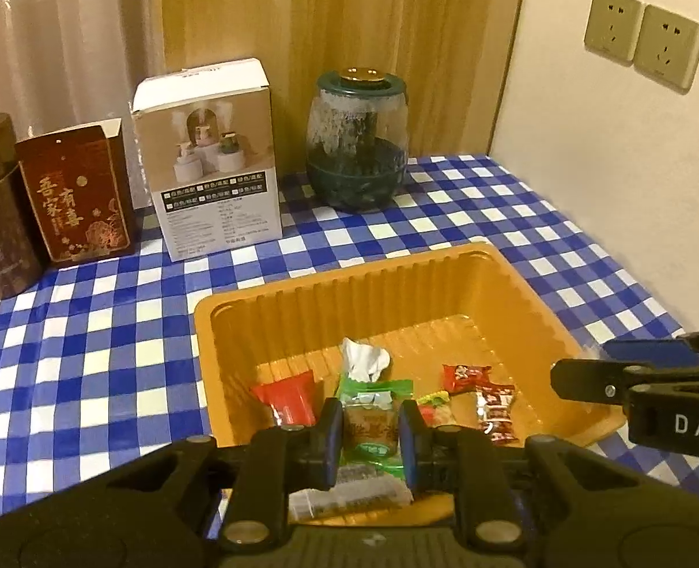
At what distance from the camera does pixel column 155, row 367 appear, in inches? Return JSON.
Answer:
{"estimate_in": 13.8}
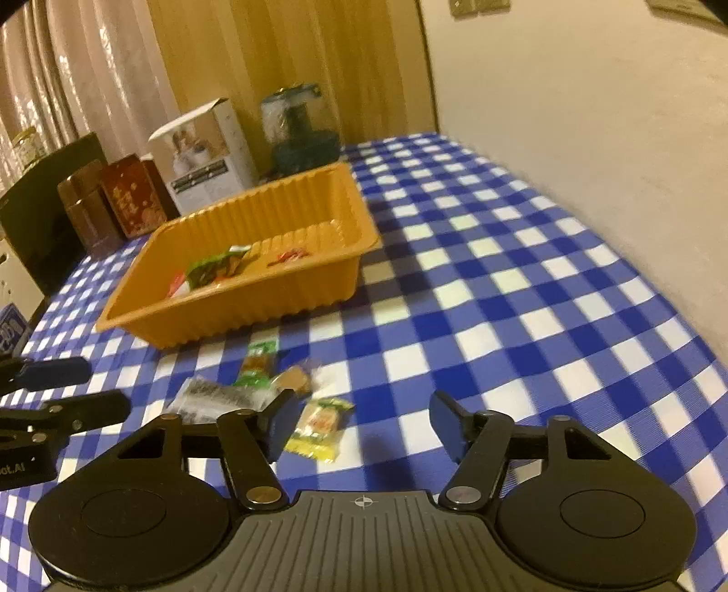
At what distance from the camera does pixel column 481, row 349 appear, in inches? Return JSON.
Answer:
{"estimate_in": 9.1}
